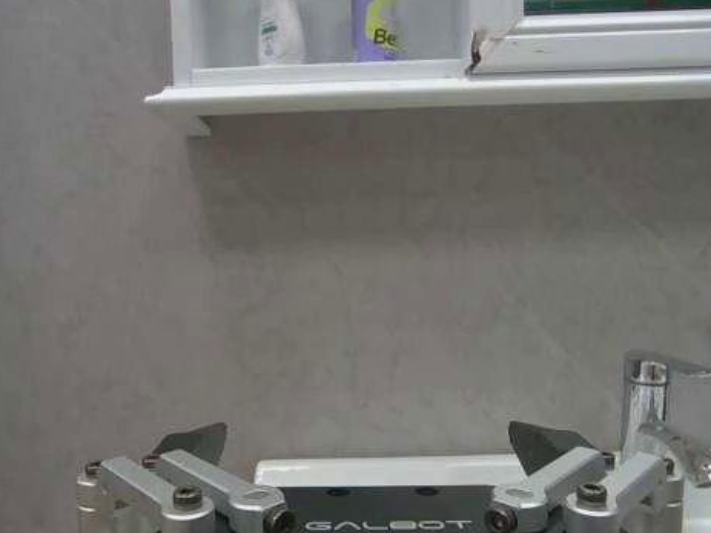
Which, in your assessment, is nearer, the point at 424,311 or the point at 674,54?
the point at 674,54

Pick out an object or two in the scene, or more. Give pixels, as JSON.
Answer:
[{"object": "tap", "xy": [658, 420]}]

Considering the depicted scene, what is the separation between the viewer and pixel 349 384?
642 millimetres

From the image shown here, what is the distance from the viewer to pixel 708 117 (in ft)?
2.076

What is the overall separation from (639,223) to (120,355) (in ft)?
1.867

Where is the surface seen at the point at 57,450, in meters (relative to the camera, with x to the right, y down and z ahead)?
(-0.331, 0.205, 0.648)

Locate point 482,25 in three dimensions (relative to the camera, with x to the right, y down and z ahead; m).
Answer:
(0.109, -0.205, 0.526)

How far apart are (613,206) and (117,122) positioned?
527 millimetres

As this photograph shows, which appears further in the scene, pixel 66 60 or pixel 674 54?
pixel 66 60

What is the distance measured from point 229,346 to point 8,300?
248 mm

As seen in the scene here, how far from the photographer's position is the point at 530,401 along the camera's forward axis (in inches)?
25.24

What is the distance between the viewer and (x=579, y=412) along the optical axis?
2.105 ft

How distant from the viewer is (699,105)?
24.84 inches

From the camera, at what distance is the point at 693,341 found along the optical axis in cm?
64.2

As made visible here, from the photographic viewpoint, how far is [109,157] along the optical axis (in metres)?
0.637

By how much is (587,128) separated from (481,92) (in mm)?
175

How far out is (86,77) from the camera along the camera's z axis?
63.4 cm

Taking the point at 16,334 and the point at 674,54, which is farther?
the point at 16,334
